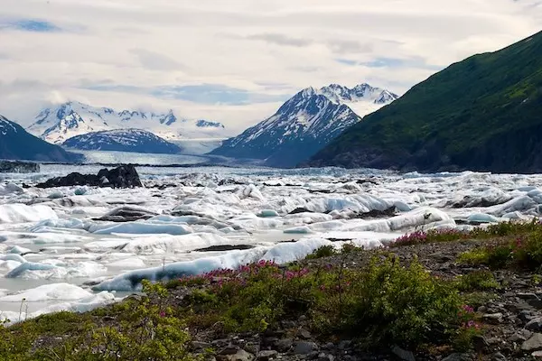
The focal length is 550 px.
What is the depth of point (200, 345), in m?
8.96
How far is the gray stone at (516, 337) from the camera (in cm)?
748.8
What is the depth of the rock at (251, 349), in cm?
870.3
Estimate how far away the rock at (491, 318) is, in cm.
835.2
